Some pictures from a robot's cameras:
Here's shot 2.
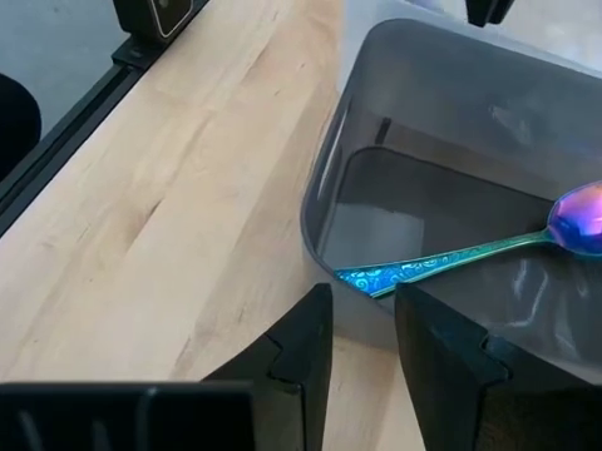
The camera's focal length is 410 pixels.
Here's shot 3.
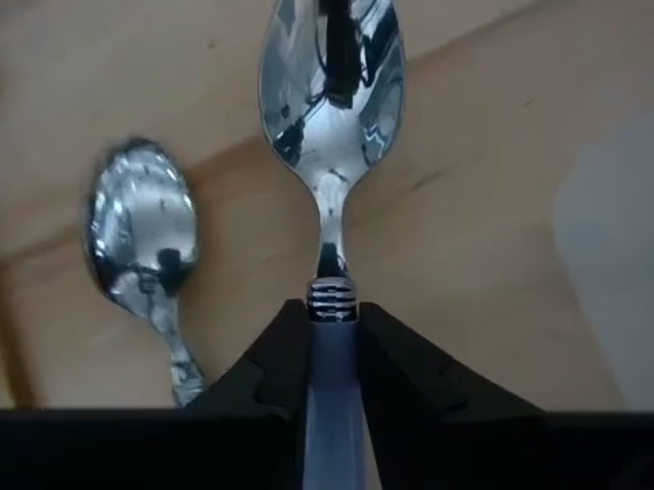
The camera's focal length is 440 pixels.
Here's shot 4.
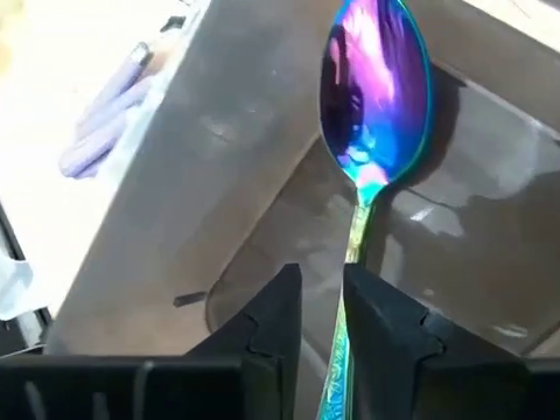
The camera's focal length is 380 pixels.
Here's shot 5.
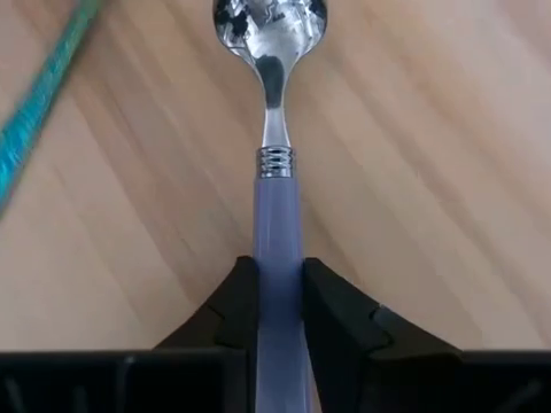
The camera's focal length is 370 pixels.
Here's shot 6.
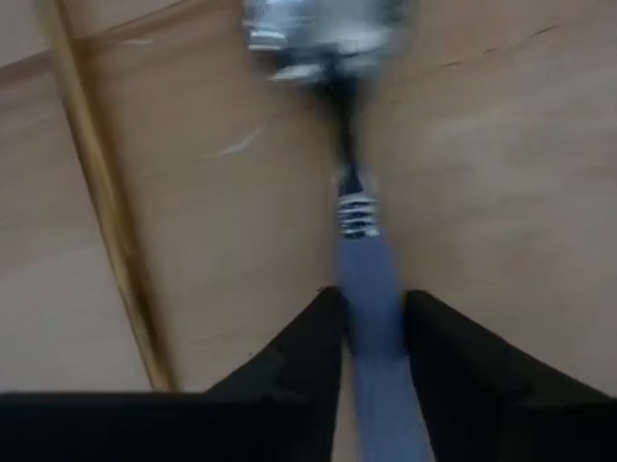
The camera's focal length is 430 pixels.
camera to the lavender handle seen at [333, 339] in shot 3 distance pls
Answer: about 3.6 inches
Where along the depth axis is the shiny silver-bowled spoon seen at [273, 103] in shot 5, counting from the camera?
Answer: about 4.3 inches
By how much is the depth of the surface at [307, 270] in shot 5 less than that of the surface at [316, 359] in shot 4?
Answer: 3.1 inches
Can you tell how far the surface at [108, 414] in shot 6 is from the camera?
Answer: about 1.4 inches
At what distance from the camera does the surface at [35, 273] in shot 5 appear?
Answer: about 5.1 inches
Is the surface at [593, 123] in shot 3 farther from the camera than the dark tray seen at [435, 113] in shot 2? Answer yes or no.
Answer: no
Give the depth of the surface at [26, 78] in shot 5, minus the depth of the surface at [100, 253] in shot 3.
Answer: 0.9 inches
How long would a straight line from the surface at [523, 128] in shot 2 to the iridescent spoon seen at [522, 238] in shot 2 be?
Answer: about 2.4 inches
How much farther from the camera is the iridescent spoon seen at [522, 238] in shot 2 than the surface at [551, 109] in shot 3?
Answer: 3.8 inches
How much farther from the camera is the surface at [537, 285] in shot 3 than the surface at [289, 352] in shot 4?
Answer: 1.7 inches
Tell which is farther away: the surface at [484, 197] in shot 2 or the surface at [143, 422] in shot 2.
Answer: the surface at [484, 197] in shot 2
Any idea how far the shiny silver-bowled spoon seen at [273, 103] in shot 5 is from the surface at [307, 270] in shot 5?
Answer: about 1.9 inches
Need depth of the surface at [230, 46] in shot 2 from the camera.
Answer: about 11.3 inches
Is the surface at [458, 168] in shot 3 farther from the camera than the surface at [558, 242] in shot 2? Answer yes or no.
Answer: no
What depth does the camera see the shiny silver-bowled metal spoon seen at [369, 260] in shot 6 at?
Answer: about 3.6 inches
